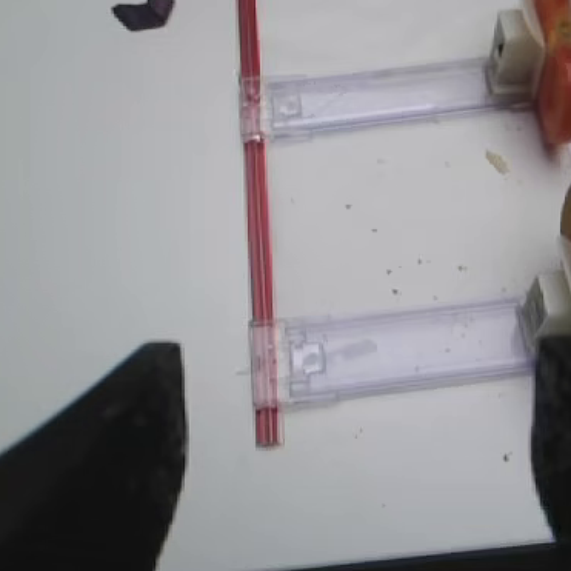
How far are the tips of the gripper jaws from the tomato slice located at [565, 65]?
~25.6cm

